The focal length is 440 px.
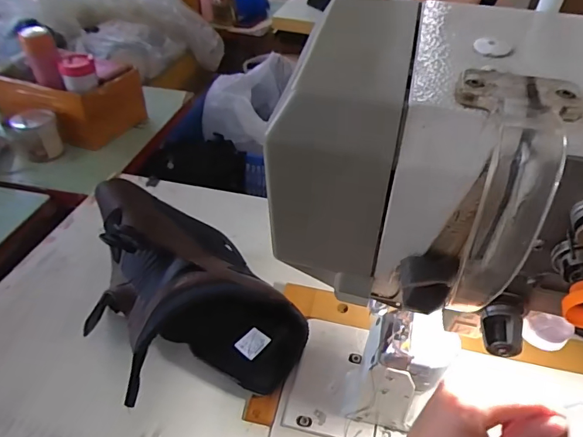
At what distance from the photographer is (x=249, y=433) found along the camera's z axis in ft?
1.621

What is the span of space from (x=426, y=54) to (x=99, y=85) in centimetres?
93.2

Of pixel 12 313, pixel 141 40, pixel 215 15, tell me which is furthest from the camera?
pixel 215 15

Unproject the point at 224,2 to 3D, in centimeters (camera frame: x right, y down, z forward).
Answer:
(-26.0, -84.2, 173.0)

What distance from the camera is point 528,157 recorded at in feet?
0.578

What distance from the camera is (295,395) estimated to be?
50.9cm

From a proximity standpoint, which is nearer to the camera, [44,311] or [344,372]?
[344,372]

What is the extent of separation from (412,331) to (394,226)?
0.181m

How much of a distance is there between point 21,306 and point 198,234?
0.267m

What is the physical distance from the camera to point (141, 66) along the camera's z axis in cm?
141.7

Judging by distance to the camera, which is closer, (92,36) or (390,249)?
(390,249)

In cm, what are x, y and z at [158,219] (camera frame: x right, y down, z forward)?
(-17.5, 0.2, 59.1)

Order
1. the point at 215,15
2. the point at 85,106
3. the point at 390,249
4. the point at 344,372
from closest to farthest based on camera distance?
1. the point at 390,249
2. the point at 344,372
3. the point at 85,106
4. the point at 215,15

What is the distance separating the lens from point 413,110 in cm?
18.2

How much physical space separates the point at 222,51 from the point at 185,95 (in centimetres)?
47.2

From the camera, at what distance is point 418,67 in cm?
19.5

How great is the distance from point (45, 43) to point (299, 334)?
2.767 ft

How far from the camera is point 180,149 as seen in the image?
1224 mm

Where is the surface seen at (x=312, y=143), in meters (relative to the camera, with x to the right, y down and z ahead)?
(0.010, -0.036, 0.212)

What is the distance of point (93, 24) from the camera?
4.987 feet

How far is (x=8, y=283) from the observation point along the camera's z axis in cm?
67.2

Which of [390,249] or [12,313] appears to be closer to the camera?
[390,249]

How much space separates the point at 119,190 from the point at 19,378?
24.3 cm
